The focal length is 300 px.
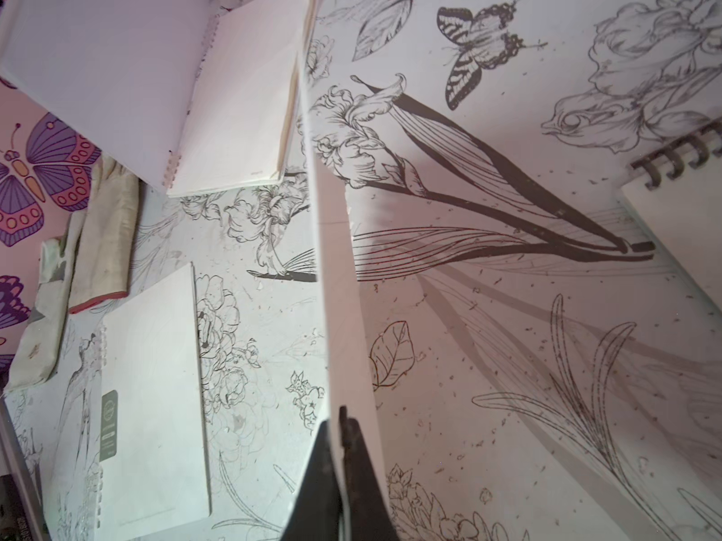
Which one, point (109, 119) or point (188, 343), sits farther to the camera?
point (109, 119)

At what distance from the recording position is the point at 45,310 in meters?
0.414

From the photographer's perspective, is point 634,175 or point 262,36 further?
point 262,36

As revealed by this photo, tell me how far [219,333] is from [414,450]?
0.622 ft

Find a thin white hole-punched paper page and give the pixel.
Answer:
[333, 327]

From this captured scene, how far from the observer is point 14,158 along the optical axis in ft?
1.384

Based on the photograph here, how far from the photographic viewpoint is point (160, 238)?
1.149 ft

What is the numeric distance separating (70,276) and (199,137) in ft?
0.930

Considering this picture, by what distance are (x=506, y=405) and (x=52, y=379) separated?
54.0 cm

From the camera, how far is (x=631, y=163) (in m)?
0.168

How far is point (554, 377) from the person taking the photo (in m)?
0.167

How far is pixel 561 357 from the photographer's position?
16.8 cm

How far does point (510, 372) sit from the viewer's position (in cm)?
17.5

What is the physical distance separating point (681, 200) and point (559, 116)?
0.252ft

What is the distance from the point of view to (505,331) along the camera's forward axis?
0.181 m

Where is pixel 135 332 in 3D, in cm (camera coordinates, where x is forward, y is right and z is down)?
(31.8, -25.0, 6.4)

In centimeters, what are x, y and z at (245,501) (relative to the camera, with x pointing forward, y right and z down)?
(22.1, -8.6, 15.9)
